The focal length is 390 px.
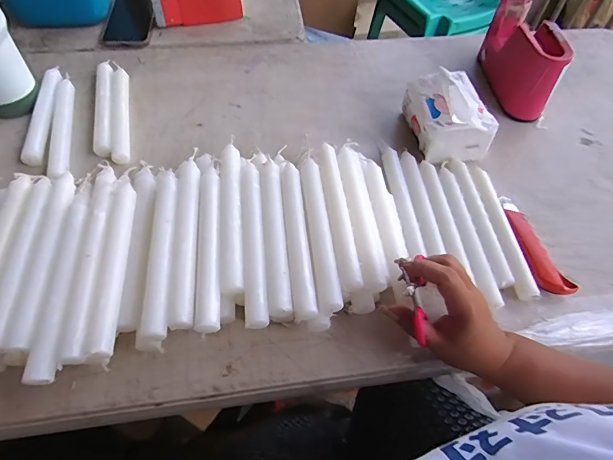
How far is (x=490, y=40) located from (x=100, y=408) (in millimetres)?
770

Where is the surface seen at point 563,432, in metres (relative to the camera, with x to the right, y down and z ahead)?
(0.157, 0.124, 0.228)

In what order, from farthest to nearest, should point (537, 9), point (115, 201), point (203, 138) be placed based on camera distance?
1. point (537, 9)
2. point (203, 138)
3. point (115, 201)

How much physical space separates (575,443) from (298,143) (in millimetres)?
461

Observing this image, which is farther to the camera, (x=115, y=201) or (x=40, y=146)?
(x=40, y=146)

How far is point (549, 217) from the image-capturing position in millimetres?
496

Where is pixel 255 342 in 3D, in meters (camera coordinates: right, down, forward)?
(-0.052, 0.117, 0.400)

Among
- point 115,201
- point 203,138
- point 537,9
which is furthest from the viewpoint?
point 537,9

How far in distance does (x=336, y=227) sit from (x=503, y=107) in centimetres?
40.7

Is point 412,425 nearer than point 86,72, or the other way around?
point 412,425

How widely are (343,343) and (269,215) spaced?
0.515 feet

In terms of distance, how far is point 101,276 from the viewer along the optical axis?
14.90 inches

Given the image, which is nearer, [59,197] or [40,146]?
[59,197]

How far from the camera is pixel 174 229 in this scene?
40.3 centimetres

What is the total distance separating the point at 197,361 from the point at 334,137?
37.4 centimetres

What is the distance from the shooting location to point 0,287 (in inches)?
14.68

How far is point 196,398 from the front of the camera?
1.226 ft

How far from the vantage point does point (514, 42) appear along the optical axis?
1.908 ft

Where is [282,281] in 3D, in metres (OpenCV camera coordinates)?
(-0.023, 0.051, 0.375)

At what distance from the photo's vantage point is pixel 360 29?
200.5cm

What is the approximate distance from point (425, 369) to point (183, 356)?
9.67 inches

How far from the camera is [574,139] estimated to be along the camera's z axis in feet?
1.925

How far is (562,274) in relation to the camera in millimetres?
442
